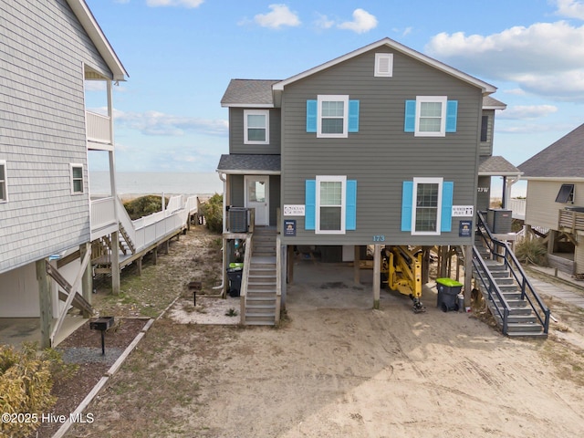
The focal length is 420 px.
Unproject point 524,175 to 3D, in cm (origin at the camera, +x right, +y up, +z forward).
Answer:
(1358, 254, 2428)

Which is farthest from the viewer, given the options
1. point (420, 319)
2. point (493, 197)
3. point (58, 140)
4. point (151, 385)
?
point (493, 197)

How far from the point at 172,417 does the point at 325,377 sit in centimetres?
341

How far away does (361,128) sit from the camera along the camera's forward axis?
43.1 ft

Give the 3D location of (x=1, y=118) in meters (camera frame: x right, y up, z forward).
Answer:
(-5.91, 2.05, 8.45)

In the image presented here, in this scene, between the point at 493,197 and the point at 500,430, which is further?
the point at 493,197

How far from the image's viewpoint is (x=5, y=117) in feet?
28.2

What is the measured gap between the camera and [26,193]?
9297 millimetres

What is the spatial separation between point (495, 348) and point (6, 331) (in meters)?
13.3

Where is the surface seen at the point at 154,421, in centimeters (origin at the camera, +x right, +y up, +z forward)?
(-252, -371, 762)

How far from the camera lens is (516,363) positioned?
33.6 feet

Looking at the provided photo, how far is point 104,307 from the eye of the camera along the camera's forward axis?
13.7 metres

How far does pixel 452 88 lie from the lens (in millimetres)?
13078

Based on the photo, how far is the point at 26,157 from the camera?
30.7 feet

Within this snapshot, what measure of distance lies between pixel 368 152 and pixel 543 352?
7.38 meters

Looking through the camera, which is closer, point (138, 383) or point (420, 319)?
point (138, 383)

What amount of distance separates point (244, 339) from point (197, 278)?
22.9 ft

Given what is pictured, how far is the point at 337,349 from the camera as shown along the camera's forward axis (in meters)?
10.9

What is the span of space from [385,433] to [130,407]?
4.81 m

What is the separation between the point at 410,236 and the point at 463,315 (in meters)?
3.10

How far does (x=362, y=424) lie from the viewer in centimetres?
763

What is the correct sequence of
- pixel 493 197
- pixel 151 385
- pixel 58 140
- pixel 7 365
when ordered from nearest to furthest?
1. pixel 7 365
2. pixel 151 385
3. pixel 58 140
4. pixel 493 197

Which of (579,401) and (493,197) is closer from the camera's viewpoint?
(579,401)
